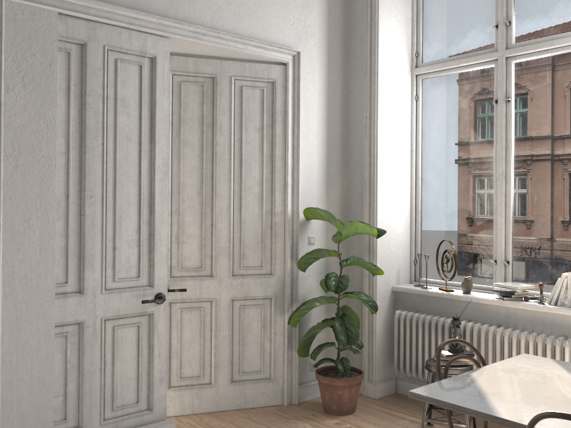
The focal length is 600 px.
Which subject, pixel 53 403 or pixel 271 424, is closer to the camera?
pixel 53 403

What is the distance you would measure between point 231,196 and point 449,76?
2.18 metres

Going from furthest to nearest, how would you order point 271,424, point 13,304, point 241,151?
point 241,151 > point 271,424 > point 13,304

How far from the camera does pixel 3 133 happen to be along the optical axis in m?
3.49

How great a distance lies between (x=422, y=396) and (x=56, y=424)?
2.35 metres

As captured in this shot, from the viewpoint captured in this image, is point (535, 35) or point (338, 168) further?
point (338, 168)

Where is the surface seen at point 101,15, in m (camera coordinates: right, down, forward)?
(-1.18, -1.28, 3.85)

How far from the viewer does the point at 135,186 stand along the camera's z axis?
4.07 m

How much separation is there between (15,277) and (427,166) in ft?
11.3

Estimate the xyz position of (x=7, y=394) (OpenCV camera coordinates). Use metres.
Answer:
(-1.62, 1.05, 3.53)

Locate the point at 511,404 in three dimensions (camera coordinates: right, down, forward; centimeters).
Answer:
(98, 83, 258)

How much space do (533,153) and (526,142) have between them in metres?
0.11

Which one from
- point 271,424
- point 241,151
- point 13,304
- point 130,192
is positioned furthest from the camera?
point 241,151

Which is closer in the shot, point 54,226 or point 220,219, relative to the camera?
point 54,226

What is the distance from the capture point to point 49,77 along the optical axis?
365 cm

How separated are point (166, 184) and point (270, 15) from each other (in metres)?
1.66

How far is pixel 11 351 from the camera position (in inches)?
139

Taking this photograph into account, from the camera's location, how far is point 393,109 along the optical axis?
5216 millimetres

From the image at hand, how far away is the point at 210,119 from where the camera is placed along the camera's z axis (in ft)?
15.5

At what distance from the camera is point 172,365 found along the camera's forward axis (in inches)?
184

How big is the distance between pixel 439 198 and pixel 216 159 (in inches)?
78.2

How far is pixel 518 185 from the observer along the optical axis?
4.65 m

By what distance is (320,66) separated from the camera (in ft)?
16.8
